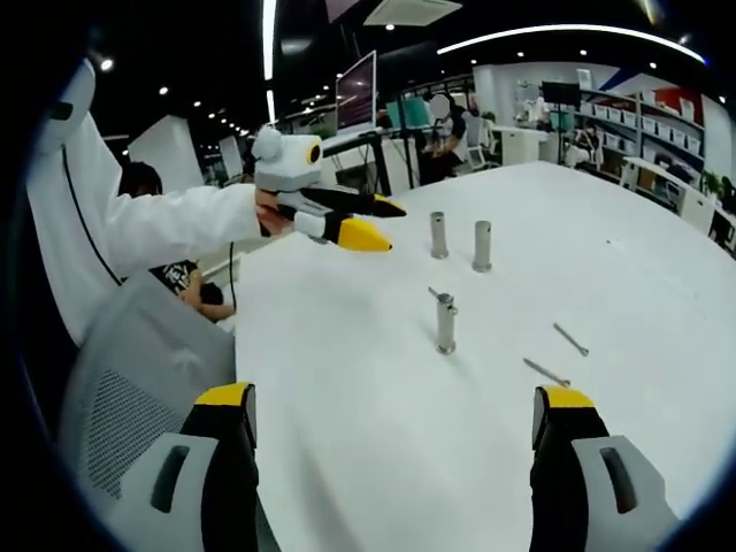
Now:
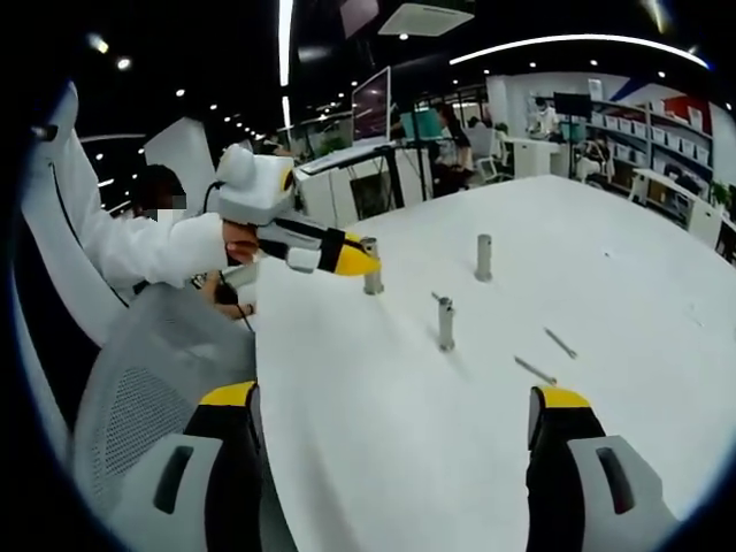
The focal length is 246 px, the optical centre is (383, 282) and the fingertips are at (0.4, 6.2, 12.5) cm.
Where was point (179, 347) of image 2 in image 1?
[155, 353]
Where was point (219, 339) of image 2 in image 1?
[194, 345]
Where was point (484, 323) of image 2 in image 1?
[487, 319]
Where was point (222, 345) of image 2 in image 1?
[197, 351]
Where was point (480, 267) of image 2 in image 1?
[478, 257]
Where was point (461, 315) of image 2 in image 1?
[462, 313]
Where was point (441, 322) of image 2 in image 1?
[440, 321]
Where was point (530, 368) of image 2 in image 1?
[541, 370]
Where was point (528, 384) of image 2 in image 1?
[533, 384]
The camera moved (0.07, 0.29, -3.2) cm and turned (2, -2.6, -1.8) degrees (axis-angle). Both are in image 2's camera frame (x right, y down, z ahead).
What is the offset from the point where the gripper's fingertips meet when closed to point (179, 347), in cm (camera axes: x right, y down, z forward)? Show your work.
Match in image 1: (155, 353)
Lens distortion: too large to triangulate
Depth by eye ≈ 19.7 cm
Right of the camera ≈ -22.9 cm
Down from the camera ≈ 7.4 cm
Offset = (right, down, depth) - fingertips = (-22.9, 7.4, 19.7) - (0.4, 6.2, 12.5) = (-23.3, 1.2, 7.2) cm
Between the fingers? no
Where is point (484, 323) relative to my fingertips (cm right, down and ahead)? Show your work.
Match in image 1: (487, 319)
Lens distortion: too large to triangulate
Depth by eye ≈ 26.6 cm
Right of the camera ≈ 11.8 cm
Down from the camera ≈ 4.8 cm
Offset = (right, down, depth) - fingertips = (11.8, 4.8, 26.6) - (0.4, 6.2, 12.5) = (11.4, -1.4, 14.1) cm
Between the fingers? no
